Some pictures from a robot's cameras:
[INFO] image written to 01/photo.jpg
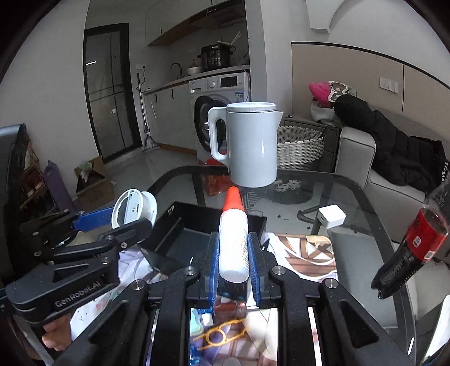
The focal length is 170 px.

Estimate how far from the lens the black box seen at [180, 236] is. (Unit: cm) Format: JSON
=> {"estimate_cm": 33.4}
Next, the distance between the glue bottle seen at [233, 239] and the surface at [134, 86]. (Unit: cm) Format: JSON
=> {"estimate_cm": 266.7}
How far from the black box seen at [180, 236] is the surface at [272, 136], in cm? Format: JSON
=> {"estimate_cm": 33.1}
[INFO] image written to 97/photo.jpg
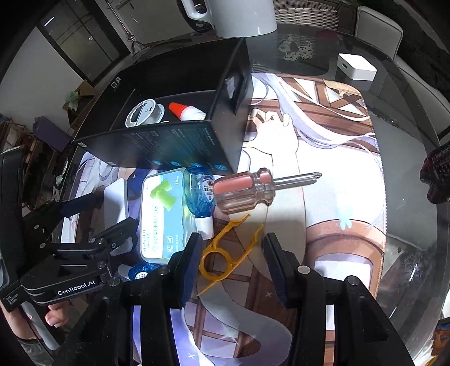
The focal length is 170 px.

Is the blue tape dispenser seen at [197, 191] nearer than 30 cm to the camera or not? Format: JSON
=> {"estimate": true}
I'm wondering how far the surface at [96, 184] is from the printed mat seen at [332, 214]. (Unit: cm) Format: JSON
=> {"estimate_cm": 28.8}
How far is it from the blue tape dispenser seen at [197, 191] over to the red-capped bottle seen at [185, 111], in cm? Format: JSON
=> {"estimate_cm": 9.0}
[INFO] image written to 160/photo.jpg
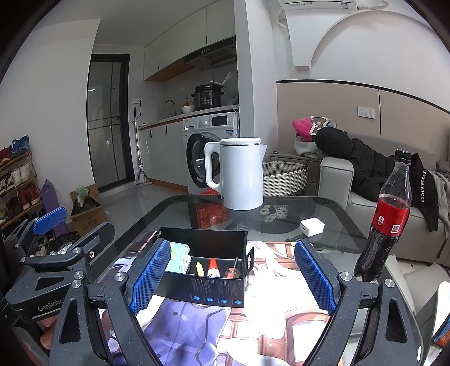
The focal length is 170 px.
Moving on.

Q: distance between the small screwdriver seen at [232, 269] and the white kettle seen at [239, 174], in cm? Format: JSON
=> {"estimate_cm": 31.3}
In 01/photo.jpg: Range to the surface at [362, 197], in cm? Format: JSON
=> {"estimate_cm": 40.6}
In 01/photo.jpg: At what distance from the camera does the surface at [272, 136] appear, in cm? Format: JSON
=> {"estimate_cm": 42.5}
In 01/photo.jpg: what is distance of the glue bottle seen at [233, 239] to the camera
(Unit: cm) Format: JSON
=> {"estimate_cm": 11.1}
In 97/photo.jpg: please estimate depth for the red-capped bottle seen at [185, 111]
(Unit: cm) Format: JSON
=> {"estimate_cm": 15.7}
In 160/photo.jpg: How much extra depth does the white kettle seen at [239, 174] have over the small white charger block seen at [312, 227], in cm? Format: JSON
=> {"estimate_cm": 12.8}
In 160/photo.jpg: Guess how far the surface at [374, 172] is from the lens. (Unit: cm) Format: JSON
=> {"estimate_cm": 81.7}
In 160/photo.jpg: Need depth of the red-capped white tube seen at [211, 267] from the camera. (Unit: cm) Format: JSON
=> {"estimate_cm": 29.3}
